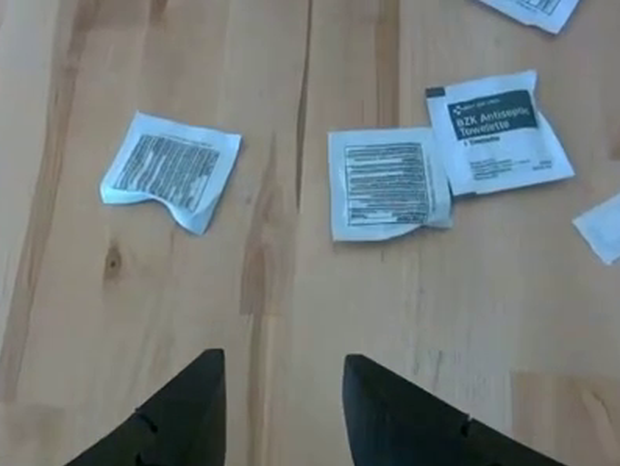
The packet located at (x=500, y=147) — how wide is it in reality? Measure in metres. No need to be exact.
0.05 m
